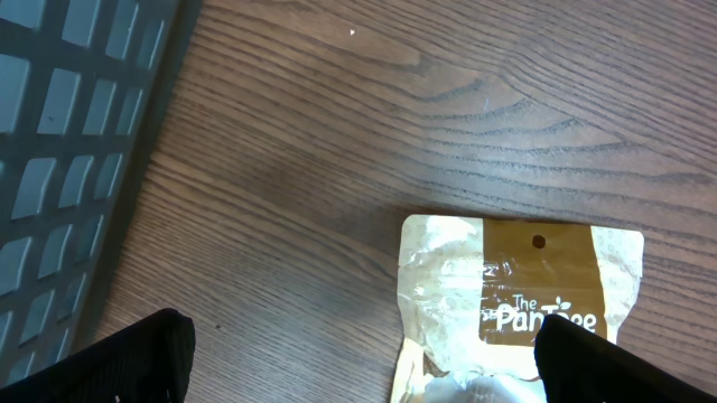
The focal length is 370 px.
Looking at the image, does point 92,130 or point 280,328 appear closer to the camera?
point 92,130

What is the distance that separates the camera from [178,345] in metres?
0.095

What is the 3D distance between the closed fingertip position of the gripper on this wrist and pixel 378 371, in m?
0.173

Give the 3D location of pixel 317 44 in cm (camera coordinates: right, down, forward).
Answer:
(-2.6, -9.9, 22.6)

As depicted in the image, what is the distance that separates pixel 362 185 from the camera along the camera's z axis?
233 millimetres

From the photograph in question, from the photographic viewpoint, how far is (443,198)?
0.230 meters

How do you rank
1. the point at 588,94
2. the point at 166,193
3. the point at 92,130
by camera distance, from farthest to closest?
1. the point at 166,193
2. the point at 588,94
3. the point at 92,130

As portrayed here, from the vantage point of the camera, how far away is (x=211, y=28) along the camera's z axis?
0.230m

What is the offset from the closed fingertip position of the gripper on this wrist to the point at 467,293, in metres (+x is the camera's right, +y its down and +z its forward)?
(0.057, 0.014, 0.093)

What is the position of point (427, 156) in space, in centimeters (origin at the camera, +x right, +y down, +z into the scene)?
(4.2, -2.9, 22.8)

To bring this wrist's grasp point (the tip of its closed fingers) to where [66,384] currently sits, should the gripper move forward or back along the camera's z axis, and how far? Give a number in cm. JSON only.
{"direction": "back", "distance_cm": 3.6}

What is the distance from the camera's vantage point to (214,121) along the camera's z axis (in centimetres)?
23.7

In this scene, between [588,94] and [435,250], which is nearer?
[435,250]

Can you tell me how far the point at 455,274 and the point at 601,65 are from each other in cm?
15.3

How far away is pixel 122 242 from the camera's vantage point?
251mm

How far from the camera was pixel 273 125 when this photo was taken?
23.4 cm

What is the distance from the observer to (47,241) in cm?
16.6

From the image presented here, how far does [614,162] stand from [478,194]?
0.272 ft

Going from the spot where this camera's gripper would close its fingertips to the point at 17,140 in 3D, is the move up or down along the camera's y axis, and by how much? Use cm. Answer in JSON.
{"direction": "up", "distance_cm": 5.6}

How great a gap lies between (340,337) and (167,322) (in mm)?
173

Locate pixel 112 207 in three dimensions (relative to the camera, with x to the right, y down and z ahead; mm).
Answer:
(-142, 3, 208)

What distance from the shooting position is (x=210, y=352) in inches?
10.09

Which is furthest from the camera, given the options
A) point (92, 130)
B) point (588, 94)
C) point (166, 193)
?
point (166, 193)

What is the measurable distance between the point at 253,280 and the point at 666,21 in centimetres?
29.7

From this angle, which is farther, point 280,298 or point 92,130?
point 280,298

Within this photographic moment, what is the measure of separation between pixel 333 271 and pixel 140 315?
0.473 feet

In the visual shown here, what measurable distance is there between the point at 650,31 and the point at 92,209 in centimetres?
32.7
